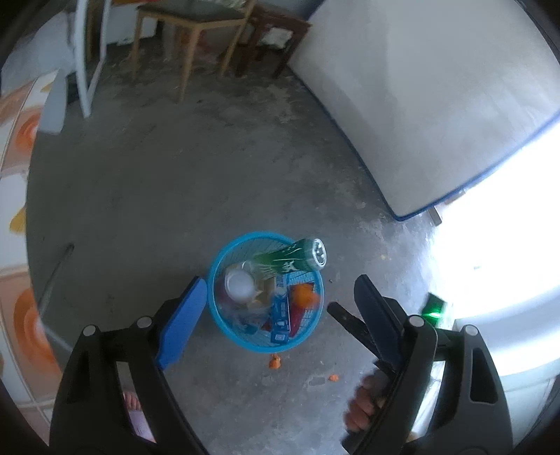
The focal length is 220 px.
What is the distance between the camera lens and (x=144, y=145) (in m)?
0.629

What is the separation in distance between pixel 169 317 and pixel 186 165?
2.295 feet

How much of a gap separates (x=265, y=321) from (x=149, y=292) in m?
0.324

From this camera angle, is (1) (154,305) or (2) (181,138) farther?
(2) (181,138)

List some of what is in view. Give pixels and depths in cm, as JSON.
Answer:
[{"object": "basket", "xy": [223, 328], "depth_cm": 35.6}, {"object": "green can", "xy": [294, 260], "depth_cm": 42.0}]

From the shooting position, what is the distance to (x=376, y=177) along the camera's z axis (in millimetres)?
1094

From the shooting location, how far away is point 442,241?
4.261 feet

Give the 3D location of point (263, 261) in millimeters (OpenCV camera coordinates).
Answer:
(-41, 84, 467)

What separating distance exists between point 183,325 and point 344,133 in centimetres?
128.3

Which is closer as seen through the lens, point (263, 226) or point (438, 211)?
point (263, 226)

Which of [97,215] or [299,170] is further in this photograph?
[299,170]

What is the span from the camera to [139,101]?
682 millimetres

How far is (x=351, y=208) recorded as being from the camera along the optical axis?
0.943 m

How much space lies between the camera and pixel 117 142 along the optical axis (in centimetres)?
58.2

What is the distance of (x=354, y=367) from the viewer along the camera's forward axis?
641 mm

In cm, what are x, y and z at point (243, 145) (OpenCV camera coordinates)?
(-15.3, -31.4, 81.8)

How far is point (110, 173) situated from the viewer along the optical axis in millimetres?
538

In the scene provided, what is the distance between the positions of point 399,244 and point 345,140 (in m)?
0.668
